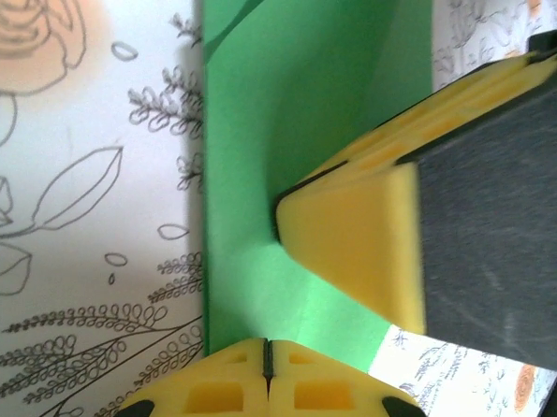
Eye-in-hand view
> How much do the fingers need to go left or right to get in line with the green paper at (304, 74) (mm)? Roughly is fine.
10 mm to the right
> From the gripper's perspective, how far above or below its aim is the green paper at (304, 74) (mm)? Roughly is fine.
66 mm up
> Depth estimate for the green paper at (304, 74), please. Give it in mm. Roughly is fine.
98 mm
